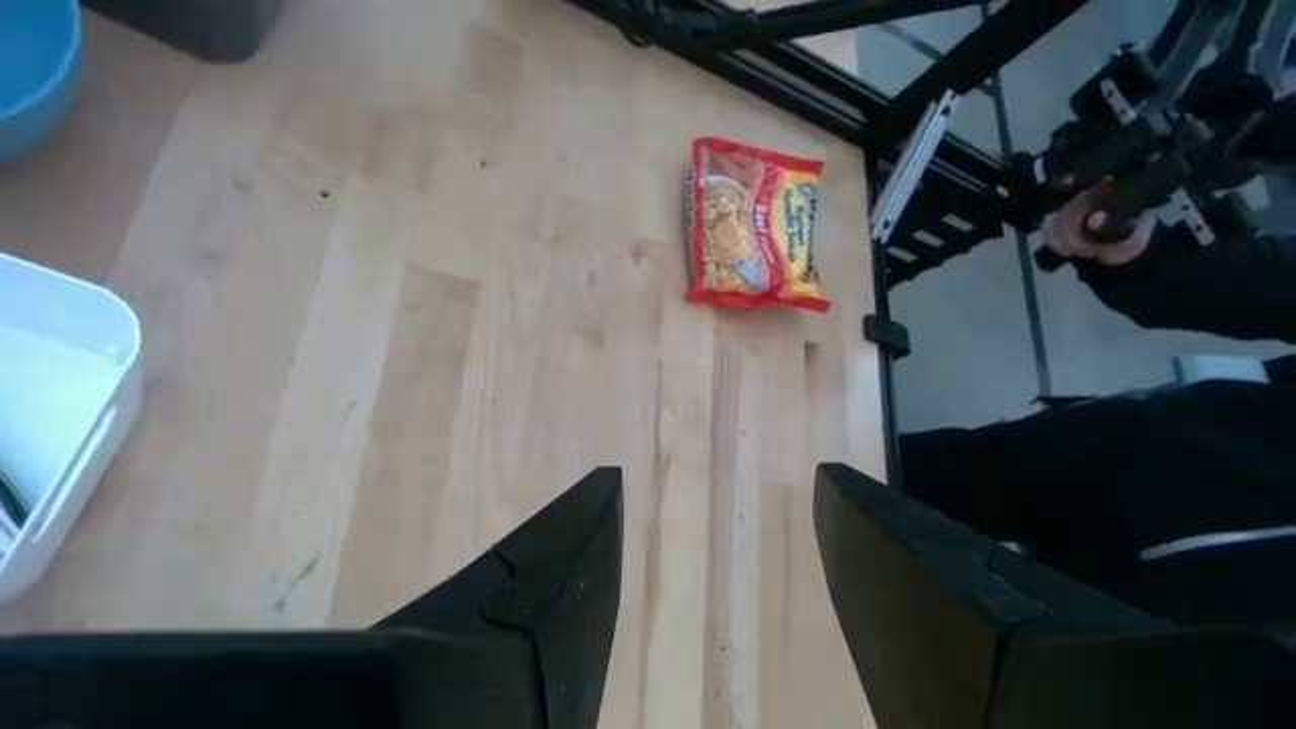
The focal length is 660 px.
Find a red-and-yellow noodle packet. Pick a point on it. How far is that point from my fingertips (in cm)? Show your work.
Where the fingertips would meet: pixel (714, 486), depth ≈ 11.0 cm
Red-and-yellow noodle packet: pixel (754, 185), depth ≈ 54.3 cm
Forward = object depth - fingertip depth = 54.3 - 11.0 = 43.3 cm
Right of the fingertips ≈ 7.3 cm
Down from the fingertips ≈ -17.3 cm
Total distance = √(forward² + right² + down²) = √(43.3² + 7.3² + (-17.3)²) = 47.2 cm
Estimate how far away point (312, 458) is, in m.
0.361
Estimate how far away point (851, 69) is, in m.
0.716
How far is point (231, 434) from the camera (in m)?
0.346
